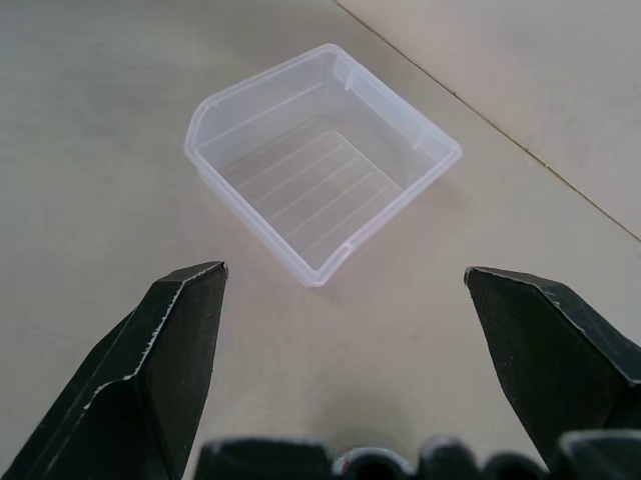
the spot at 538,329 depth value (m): 0.073
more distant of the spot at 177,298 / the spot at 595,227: spot at 595,227
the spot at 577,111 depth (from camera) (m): 0.323
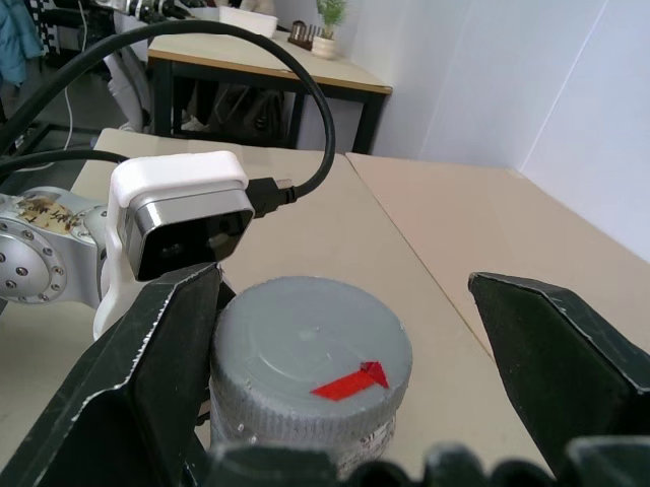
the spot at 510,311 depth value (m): 0.084
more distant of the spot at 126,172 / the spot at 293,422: spot at 126,172
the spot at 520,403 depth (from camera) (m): 0.081
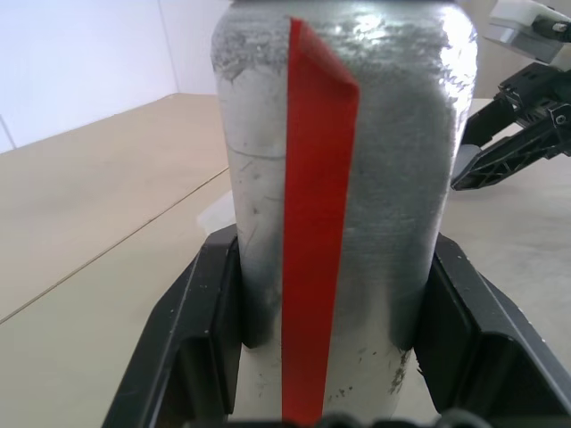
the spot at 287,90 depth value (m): 0.055
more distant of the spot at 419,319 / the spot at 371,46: spot at 419,319
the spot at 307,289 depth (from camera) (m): 0.063
